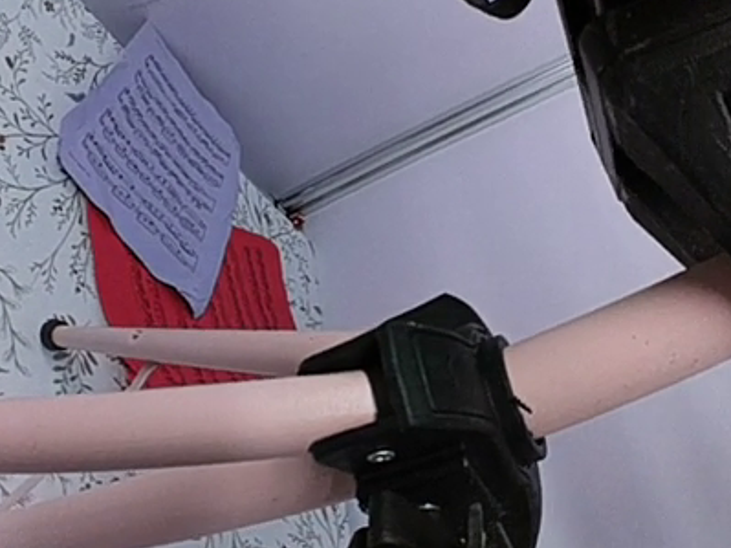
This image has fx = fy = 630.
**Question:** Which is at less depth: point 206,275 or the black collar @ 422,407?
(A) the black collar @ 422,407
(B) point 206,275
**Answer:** A

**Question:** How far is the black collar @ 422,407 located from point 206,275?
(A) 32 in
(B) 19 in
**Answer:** B

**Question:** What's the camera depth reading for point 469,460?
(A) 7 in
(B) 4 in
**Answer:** B

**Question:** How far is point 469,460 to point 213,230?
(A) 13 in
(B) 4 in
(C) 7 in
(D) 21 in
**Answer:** D

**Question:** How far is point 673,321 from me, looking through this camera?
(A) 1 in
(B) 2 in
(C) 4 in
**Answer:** C

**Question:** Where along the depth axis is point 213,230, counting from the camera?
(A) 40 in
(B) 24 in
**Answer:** B

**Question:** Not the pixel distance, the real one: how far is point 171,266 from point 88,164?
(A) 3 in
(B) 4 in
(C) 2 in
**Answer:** B

